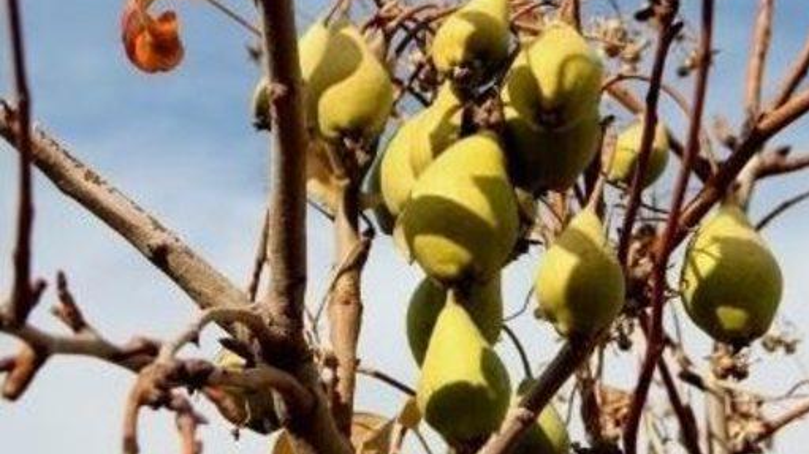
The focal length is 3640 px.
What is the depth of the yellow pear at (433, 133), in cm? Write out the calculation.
Edges: (448, 81), (416, 174)
Physical size ≈ 4.5 cm
Apparent size = √((448 - 416)² + (174 - 81)²) = 98 px
Distance = focal length · physical size / apparent size = 3640 · 4.5 / 98 = 167.1 cm
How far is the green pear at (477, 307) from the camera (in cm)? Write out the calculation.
Edges: (405, 321), (503, 321)
Physical size ≈ 4.5 cm
Apparent size = 503 - 405 = 98 px
Distance = focal length · physical size / apparent size = 3640 · 4.5 / 98 = 167.1 cm
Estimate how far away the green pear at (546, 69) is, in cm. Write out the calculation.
Edges: (553, 24), (552, 128)
Physical size ≈ 4.7 cm
Apparent size = √((553 - 552)² + (128 - 24)²) = 104 px
Distance = focal length · physical size / apparent size = 3640 · 4.7 / 104 = 164.5 cm
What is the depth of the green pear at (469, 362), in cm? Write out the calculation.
Edges: (453, 294), (453, 448)
Physical size ≈ 6.8 cm
Apparent size = 448 - 294 = 154 px
Distance = focal length · physical size / apparent size = 3640 · 6.8 / 154 = 160.7 cm
